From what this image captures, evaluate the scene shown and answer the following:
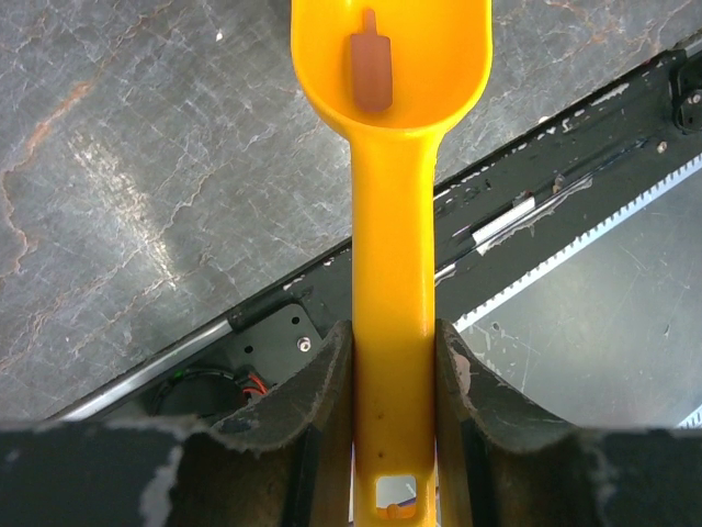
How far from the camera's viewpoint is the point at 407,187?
12.5 cm

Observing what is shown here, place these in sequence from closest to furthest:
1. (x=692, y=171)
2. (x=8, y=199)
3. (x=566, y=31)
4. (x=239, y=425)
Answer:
(x=239, y=425)
(x=8, y=199)
(x=566, y=31)
(x=692, y=171)

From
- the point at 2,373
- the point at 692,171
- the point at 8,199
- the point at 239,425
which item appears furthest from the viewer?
the point at 692,171

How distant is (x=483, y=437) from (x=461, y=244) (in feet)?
1.18

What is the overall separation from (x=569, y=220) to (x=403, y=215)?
366 mm

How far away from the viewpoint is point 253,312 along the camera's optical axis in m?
0.37

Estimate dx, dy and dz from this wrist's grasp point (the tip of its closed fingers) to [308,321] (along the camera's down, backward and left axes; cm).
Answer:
(2.6, -22.7, 4.6)

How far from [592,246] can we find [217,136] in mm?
361

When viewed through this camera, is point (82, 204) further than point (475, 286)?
No

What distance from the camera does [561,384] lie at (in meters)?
0.50

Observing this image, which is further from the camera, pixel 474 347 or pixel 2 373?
pixel 474 347

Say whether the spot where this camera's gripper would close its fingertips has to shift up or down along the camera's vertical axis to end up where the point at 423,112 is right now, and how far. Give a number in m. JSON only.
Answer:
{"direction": "up", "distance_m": 0.061}

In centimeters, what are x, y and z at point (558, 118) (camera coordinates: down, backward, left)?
(-13.0, -40.7, -18.6)

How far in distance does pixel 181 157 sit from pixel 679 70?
0.45m

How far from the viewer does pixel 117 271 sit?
328 mm

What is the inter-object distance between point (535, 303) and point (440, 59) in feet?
1.19

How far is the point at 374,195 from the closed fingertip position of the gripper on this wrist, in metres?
0.04

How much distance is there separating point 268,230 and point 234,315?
6.9 cm

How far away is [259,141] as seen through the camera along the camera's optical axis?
0.33 meters

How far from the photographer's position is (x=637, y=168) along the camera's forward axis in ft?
1.46

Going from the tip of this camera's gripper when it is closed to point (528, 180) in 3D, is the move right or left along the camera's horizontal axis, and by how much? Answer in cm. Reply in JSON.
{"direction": "right", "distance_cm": 14.4}

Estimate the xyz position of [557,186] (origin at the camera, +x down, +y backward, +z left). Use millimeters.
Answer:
(-71, -420, -191)

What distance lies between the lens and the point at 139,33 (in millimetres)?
293

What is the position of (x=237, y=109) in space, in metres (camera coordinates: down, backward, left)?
(-0.102, -0.322, 0.074)

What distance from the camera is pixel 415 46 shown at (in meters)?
0.14

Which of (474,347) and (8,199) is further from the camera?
(474,347)

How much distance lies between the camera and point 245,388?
0.36 m
